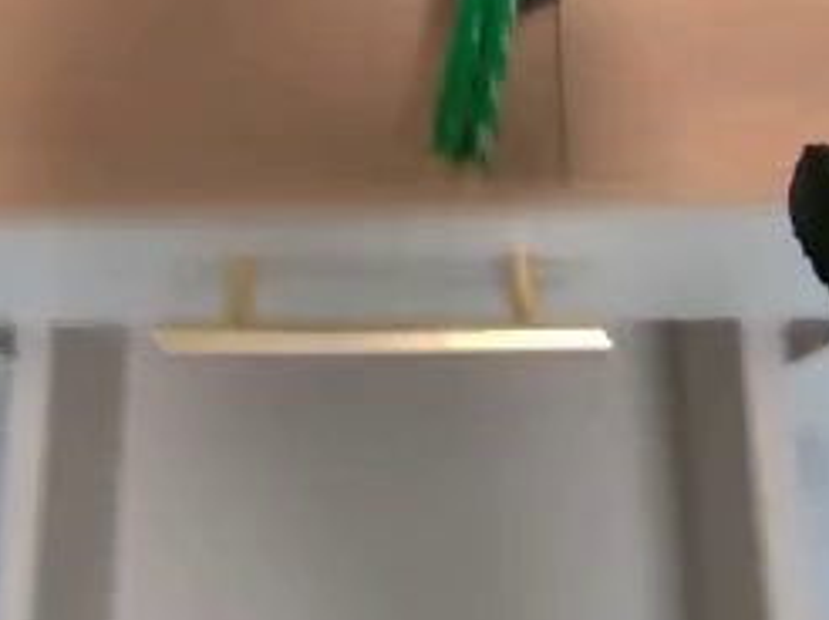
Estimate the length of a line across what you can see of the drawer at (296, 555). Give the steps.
Physical size: about 33.6 cm
Endpoints: (0, 557), (802, 553)
Size in pixels = sqrt((802 - 0)^2 + (557 - 553)^2) = 802 px
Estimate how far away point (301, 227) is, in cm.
25.2
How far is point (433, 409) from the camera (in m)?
0.627
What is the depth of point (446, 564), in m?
0.606
